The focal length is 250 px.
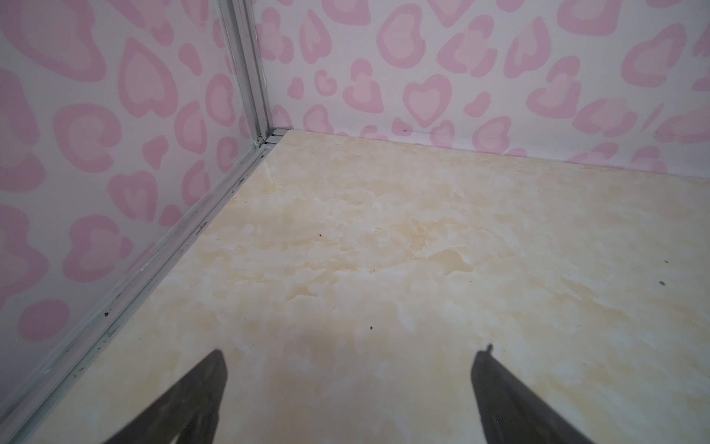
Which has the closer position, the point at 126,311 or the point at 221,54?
the point at 126,311

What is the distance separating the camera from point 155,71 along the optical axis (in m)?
0.280

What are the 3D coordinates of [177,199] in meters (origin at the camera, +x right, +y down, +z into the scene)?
(-0.240, -0.029, 0.334)

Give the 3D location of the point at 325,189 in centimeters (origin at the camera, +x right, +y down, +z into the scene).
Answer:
(-4.0, -4.0, 32.8)

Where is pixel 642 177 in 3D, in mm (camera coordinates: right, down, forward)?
(397, -57, 361)

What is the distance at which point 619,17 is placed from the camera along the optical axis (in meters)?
0.308

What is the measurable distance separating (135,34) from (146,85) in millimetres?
45

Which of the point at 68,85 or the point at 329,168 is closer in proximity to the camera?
the point at 68,85

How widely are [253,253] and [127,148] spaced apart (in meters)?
0.176

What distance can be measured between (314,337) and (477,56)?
39.5cm

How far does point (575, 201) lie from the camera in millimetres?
321

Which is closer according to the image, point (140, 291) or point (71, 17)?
point (71, 17)

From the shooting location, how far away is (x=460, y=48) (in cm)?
35.5

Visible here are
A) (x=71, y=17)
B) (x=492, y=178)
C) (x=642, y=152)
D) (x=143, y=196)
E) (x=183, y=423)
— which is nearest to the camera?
(x=183, y=423)

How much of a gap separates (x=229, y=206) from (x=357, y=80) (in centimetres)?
27.1

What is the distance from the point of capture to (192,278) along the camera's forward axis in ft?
0.755

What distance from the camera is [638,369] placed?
19.0 centimetres

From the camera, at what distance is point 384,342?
0.645 ft

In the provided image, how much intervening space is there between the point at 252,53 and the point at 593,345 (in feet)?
1.720

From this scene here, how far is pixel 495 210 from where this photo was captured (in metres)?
0.306

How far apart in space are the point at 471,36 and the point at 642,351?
36.3 cm

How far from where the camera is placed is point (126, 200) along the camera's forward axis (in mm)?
270

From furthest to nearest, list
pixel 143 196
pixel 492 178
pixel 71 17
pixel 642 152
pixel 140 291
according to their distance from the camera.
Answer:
pixel 642 152, pixel 492 178, pixel 143 196, pixel 140 291, pixel 71 17
